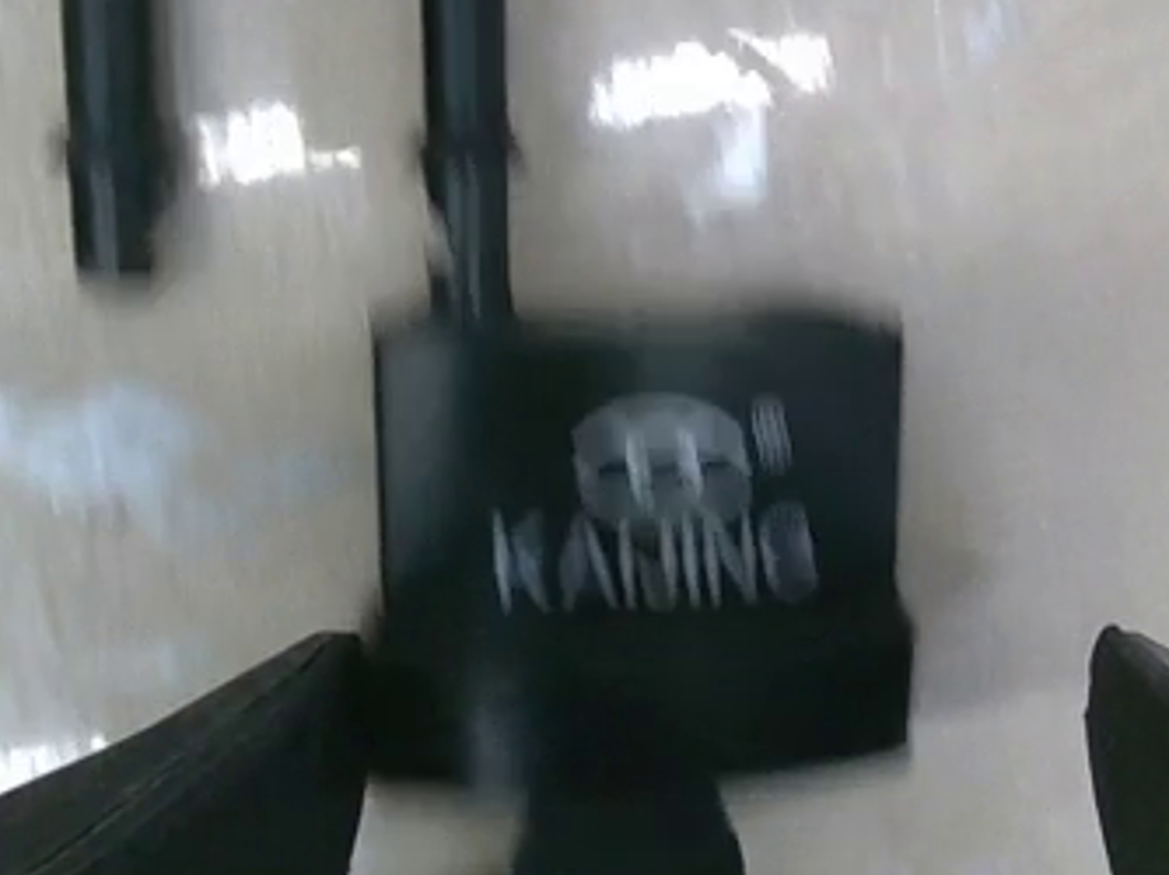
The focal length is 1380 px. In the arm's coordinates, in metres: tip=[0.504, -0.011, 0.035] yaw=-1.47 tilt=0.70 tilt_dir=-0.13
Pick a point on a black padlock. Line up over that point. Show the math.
Black padlock: at (635, 509)
Going straight down, the gripper lands at: (725, 662)
Gap right in the image ≈ -0.010 m
Gap up in the image ≈ 0.020 m
Image right, in the arm's axes = (cos(yaw), sin(yaw)) = (cos(-1.47), sin(-1.47)) = (0.101, -0.995)
Image up, in the arm's axes = (-sin(yaw), cos(yaw)) = (0.995, 0.101)
Move = gap right × image right + gap up × image up = -0.010 × (0.101, -0.995) + 0.020 × (0.995, 0.101) = (0.019, 0.012) m
New position = tip + move = (0.504, -0.011) + (0.019, 0.012) = (0.523, 0.001) m
Length of the move = √(0.019² + 0.012²) = 0.022 m
Lined up before moving (within 0.02 m)? 0.022 ≥ 0.02, so no
